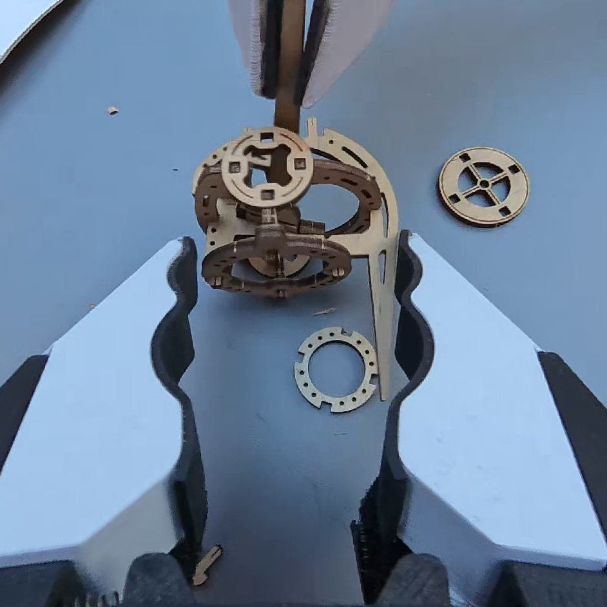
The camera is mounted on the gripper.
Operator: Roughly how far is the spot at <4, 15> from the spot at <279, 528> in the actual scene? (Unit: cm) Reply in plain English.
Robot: I get 21.2 centimetres.
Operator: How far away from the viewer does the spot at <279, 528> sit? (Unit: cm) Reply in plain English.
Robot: Somewhere near 14.7 centimetres.
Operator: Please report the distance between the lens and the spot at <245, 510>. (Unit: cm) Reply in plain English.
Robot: It's roughly 14.9 centimetres from the lens.
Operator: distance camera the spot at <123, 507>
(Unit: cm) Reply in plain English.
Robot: Looks like 6.8 centimetres.
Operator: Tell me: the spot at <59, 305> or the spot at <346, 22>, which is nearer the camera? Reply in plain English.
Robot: The spot at <346, 22>, I think.
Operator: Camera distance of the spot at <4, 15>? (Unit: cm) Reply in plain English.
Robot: I'd say 19.6 centimetres.
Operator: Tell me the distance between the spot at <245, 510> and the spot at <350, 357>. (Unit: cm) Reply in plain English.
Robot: It's about 5.4 centimetres.
